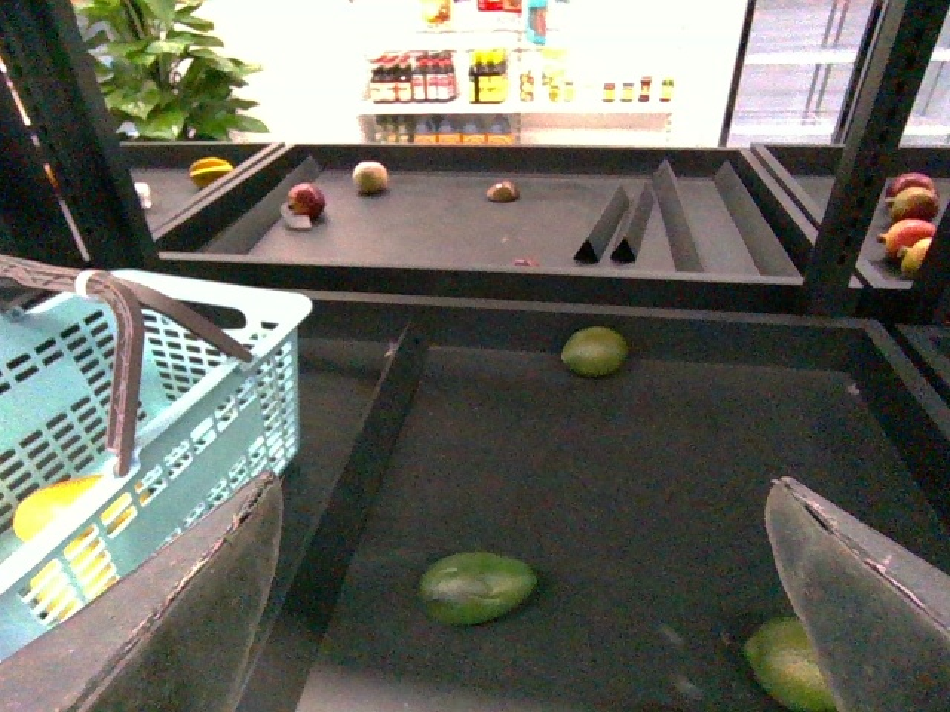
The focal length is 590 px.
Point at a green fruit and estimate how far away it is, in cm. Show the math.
Pixel: (477, 589)
Edges: (425, 605), (529, 566)
Size in the image = √((529 - 425)² + (605 - 566)²) = 111 px
Actual size ≈ 9.6 cm
Distance from the camera = focal length × actual size / size in the image = 590 × 9.6 / 111 = 51.0 cm
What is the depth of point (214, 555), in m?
0.077
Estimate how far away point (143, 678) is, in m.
0.065
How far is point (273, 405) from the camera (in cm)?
58.5
